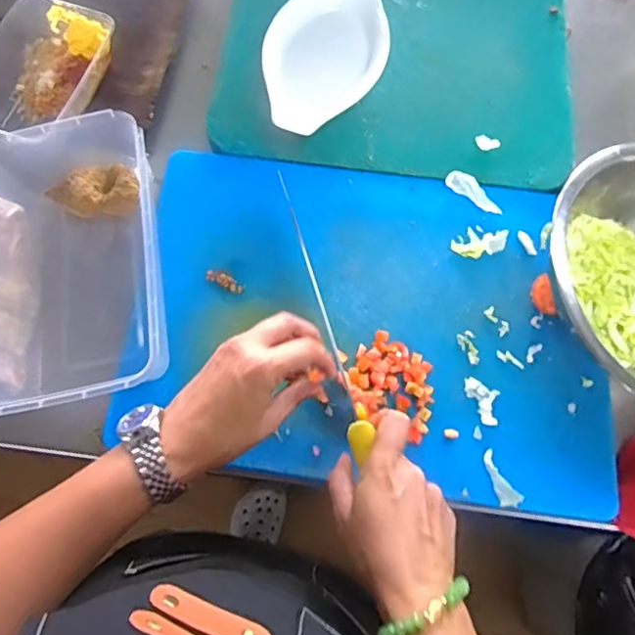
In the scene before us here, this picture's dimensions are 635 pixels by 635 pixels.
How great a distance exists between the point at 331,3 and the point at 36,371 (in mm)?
491

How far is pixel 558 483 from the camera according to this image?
1.703ft

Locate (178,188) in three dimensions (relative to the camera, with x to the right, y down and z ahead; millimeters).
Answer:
(-144, -134, 549)

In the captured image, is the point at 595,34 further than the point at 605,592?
No

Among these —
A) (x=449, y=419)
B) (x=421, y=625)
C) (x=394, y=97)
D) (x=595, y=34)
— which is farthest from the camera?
(x=595, y=34)

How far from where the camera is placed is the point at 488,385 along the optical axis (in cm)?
53.1

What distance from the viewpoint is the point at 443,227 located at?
0.563 meters

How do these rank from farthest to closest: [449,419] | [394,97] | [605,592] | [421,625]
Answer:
[605,592]
[394,97]
[449,419]
[421,625]

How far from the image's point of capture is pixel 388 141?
570mm

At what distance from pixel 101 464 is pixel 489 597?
1052 mm

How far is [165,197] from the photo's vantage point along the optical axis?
552mm

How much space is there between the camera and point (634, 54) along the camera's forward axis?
2.212 ft

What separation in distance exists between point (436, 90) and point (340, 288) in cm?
24.8

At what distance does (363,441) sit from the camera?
444 millimetres

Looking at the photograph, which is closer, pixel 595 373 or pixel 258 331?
pixel 258 331

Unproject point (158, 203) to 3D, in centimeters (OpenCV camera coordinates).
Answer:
(-16.5, -12.0, 55.4)

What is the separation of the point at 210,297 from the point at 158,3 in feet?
1.228

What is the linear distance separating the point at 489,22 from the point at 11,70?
55.4 centimetres

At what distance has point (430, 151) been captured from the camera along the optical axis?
0.575m

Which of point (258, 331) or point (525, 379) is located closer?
point (258, 331)

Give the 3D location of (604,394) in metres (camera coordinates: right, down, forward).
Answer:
(0.256, 0.064, 0.534)

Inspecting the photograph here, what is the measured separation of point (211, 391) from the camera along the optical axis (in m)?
0.379

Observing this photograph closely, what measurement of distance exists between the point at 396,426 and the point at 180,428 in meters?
0.161
